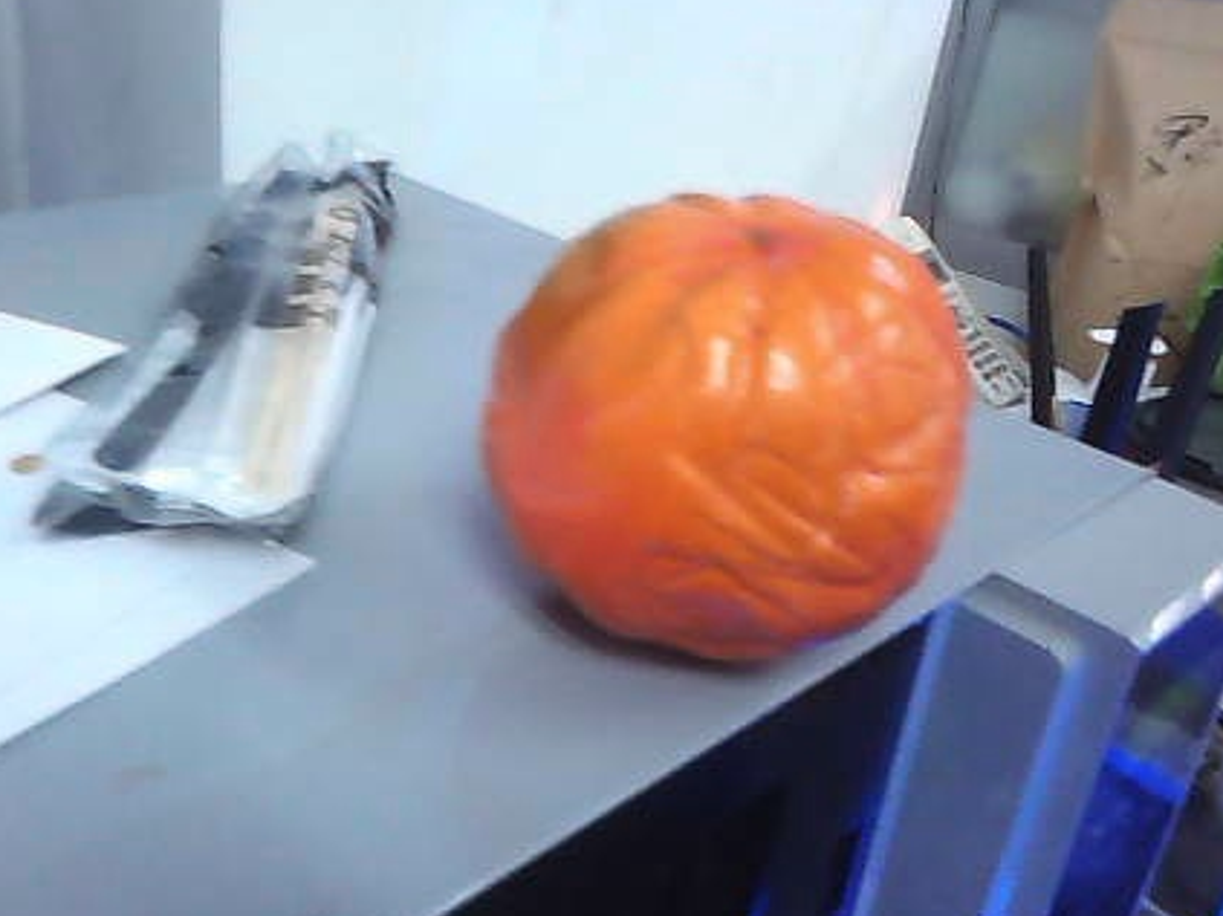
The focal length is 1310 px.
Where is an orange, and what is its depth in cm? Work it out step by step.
Position in the image: (727, 429)
Opposite edges: (494, 375), (961, 474)
Apparent size = sqrt((961 - 494)^2 + (474 - 375)^2) = 477 px
Physical size: about 7.2 cm
Depth = focal length * physical size / apparent size = 1310 * 7.2 / 477 = 19.8 cm
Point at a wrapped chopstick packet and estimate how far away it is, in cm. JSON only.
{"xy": [241, 322], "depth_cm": 30.6}
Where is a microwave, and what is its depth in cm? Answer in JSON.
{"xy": [475, 715], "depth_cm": 19.9}
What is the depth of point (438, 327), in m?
0.340
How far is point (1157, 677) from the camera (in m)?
0.254
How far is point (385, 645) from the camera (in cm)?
21.3
